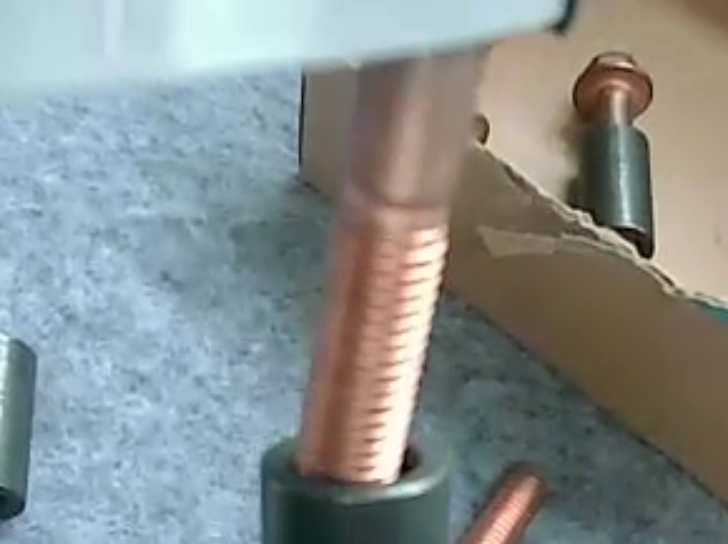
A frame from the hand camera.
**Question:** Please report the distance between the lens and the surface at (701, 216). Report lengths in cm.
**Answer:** 29.6 centimeters.

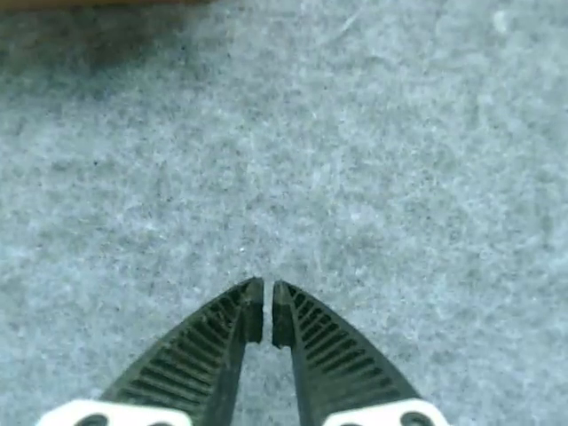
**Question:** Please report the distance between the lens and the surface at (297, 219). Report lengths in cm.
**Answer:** 14.4 centimeters.

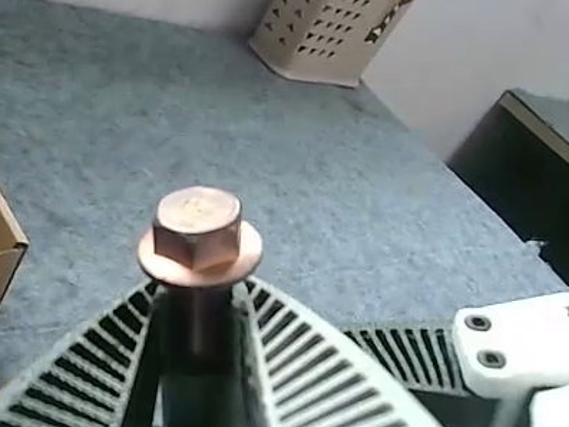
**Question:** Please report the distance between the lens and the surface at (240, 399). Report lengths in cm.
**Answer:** 12.4 centimeters.

